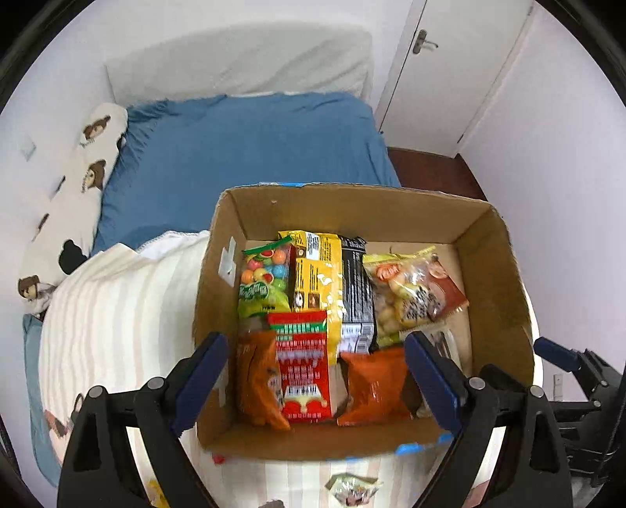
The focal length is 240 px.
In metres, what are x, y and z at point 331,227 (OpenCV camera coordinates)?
(0.019, -0.046, 0.289)

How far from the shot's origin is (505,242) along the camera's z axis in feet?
0.739

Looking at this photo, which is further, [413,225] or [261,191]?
[413,225]

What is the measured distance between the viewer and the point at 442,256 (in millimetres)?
323

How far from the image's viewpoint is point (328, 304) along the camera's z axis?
253 millimetres

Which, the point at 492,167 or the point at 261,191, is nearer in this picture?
the point at 261,191

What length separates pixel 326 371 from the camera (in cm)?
23.3

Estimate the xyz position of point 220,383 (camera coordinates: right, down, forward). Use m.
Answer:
(-0.092, 0.114, 0.197)

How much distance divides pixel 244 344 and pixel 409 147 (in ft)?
6.454

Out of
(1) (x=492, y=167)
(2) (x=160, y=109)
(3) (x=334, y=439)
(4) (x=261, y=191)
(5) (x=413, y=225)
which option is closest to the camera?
(3) (x=334, y=439)

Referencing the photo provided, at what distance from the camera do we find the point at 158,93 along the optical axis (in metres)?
0.866

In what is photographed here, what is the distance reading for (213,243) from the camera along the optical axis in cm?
20.8

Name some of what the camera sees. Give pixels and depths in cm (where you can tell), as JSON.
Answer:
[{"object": "red pack", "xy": [303, 371], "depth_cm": 23.1}, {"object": "blue sheet", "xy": [243, 149], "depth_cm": 84.8}, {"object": "green candy bag", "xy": [264, 281], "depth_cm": 25.5}, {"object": "yellow bag", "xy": [317, 281], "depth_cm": 25.7}, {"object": "white door", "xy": [442, 70]}, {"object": "bear-print pillow", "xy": [78, 188]}]

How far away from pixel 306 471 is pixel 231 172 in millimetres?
879

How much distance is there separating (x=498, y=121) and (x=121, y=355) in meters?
2.235

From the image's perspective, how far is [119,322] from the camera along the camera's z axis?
0.229 m

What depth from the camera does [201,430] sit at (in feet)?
0.460

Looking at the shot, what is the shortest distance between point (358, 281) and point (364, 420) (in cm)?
15.8
